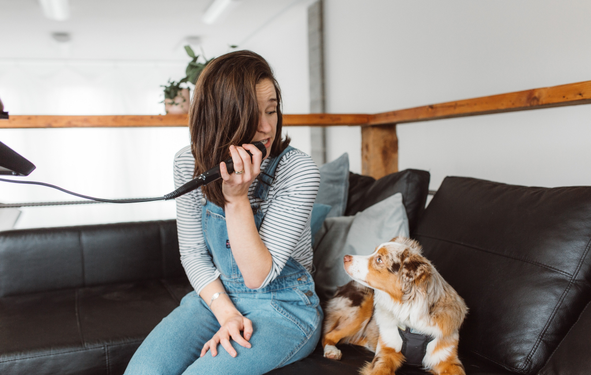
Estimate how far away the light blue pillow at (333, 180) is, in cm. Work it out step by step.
Edge pixels: (345, 152), (337, 216)
True span: about 29.0 cm
Span in pixels = sqrt((345 - 337)^2 + (216 - 152)^2) = 64 px
Focal length: about 430 px
Depth = focal length * true span / span in pixels = 430 * 29.0 / 64 = 194.8 cm
